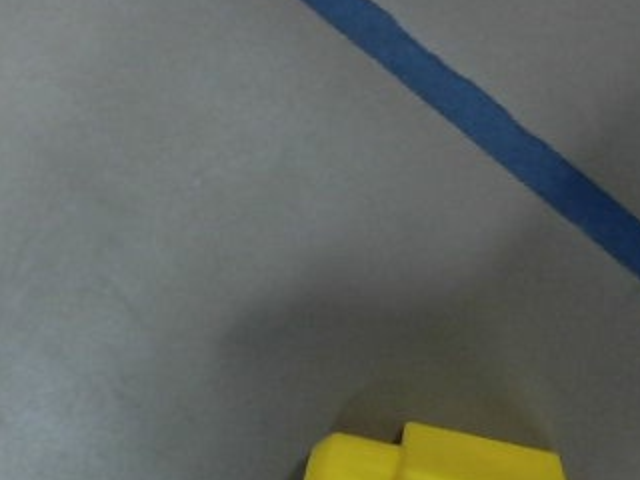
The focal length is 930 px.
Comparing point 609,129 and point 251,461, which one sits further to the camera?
point 251,461

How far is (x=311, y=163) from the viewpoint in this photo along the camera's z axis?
0.695 ft

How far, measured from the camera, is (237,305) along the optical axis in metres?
0.219

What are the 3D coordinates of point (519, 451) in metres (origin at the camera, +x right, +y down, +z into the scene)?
(0.046, 0.049, 0.214)

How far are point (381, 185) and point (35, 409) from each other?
10.0 cm

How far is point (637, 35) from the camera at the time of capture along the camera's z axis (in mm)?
202

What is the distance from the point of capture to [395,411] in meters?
0.221

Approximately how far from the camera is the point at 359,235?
214mm

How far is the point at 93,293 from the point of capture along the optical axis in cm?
22.1

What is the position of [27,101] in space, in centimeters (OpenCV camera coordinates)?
(-6.7, -3.2, 21.5)

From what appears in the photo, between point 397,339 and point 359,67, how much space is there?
0.063m

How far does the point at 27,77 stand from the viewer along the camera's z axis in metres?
0.214

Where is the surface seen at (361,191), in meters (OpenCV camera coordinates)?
(0.009, -0.011, 0.212)

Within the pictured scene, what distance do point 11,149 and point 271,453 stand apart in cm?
9.4

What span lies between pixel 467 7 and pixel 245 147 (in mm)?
58

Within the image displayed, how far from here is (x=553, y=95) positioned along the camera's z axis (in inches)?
8.07

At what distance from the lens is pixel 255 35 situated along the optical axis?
0.208m

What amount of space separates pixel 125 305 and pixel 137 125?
4.2 centimetres

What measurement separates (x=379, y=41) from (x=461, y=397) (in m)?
0.085
